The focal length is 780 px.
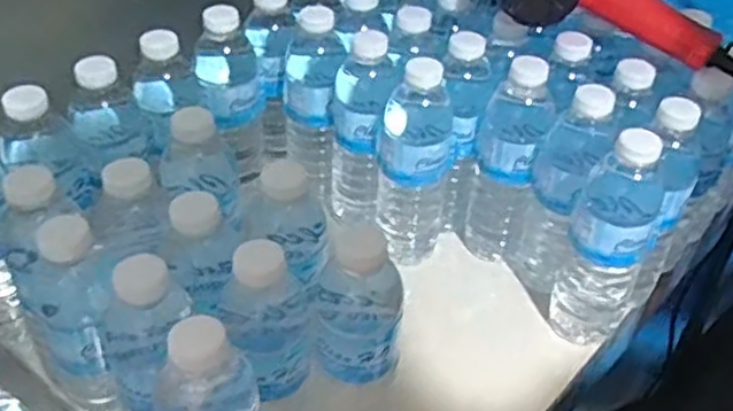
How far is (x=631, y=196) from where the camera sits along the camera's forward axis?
2.102 feet

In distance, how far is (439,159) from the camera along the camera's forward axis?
66.0cm

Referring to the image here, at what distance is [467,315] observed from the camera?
28.09 inches

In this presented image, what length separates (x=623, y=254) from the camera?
1.975 ft

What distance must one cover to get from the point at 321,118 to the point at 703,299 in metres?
0.741

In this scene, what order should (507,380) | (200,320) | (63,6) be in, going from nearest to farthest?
(200,320), (507,380), (63,6)

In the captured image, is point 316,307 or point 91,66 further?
point 91,66

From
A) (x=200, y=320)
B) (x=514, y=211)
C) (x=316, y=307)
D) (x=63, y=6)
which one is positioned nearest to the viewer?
(x=200, y=320)

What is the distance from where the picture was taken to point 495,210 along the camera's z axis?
2.447 ft

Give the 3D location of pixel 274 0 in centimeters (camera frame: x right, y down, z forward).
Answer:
(-8.8, -19.4, 73.6)

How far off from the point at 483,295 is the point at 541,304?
5.4 centimetres

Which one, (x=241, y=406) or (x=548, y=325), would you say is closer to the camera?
(x=241, y=406)

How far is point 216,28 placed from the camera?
2.298ft

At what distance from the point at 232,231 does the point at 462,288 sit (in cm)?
27.9

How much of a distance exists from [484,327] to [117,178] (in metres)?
0.355

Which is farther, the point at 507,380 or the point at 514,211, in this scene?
the point at 514,211

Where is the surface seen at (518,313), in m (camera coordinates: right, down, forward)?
(0.141, 0.100, 0.718)

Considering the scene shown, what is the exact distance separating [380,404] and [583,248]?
0.205m

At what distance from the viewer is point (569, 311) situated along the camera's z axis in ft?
2.258

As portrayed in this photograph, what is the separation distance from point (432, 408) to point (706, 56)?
360 mm

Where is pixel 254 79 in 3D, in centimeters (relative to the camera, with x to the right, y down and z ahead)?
(-10.8, -12.2, 75.3)

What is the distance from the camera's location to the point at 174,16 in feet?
2.910

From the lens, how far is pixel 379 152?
700mm
